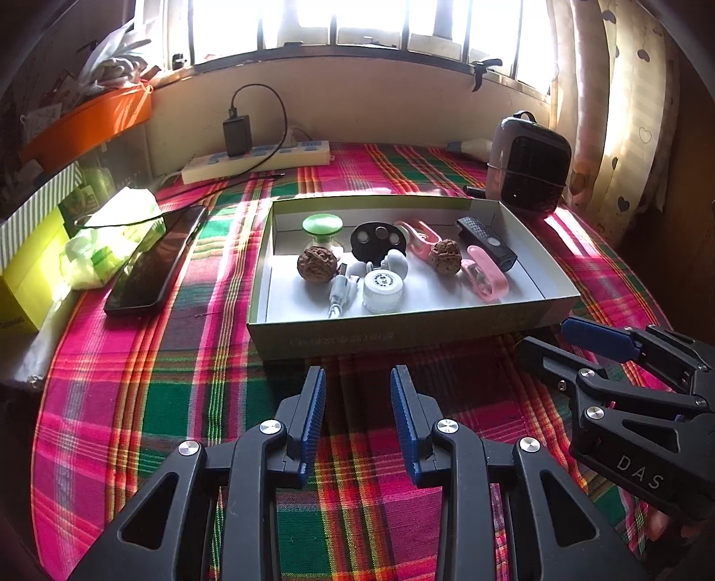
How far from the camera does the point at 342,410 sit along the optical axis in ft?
0.477

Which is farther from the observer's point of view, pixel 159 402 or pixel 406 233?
pixel 406 233

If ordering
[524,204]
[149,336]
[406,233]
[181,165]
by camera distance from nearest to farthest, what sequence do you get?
[149,336]
[406,233]
[524,204]
[181,165]

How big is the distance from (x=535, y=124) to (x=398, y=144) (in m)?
0.326

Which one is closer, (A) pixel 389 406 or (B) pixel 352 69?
(A) pixel 389 406

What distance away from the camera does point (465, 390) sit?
0.154 metres

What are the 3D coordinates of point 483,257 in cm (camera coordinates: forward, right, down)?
(20.5, 10.2, -3.8)

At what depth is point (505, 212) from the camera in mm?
252

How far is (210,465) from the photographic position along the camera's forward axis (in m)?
0.062

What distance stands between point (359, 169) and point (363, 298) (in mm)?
280

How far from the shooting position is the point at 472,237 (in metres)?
0.235

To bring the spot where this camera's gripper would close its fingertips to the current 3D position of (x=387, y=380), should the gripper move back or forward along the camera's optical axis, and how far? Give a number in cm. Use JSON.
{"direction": "forward", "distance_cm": 2.8}

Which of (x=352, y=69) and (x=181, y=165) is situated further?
(x=181, y=165)

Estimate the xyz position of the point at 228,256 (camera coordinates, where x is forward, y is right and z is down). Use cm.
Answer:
(23.2, -11.9, -4.3)

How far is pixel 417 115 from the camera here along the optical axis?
0.466 meters

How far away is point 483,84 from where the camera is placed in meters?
0.410

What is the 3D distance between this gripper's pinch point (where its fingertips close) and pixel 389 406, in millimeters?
34

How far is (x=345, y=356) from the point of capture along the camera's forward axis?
16.8 cm

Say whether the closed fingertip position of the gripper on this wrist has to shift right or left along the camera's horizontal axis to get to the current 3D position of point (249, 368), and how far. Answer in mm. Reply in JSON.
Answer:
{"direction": "left", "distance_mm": 67}

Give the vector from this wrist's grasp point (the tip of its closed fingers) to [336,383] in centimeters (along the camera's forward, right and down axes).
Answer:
(2.6, -1.2, 1.2)

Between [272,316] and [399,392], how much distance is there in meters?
0.116

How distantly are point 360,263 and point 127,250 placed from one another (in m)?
0.253

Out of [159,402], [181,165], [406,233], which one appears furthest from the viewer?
[181,165]

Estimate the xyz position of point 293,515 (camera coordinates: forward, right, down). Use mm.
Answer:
(104, -31, 104)

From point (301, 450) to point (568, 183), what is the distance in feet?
2.007

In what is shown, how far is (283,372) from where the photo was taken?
0.522ft

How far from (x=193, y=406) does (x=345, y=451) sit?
9.5 centimetres
